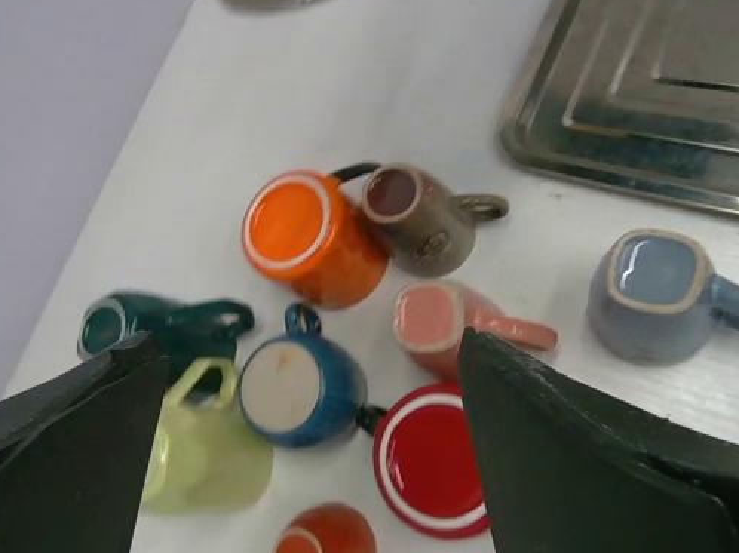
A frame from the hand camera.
Question: Is 'go right' good advice for getting the gripper to the dark teal mug at [193, 331], judging by the camera view?
(A) yes (B) no
Answer: B

Question: If you push the dark teal mug at [193, 331] toward the centre of the photo, on which side of it are you, left or right?
(A) left (B) right
Answer: A

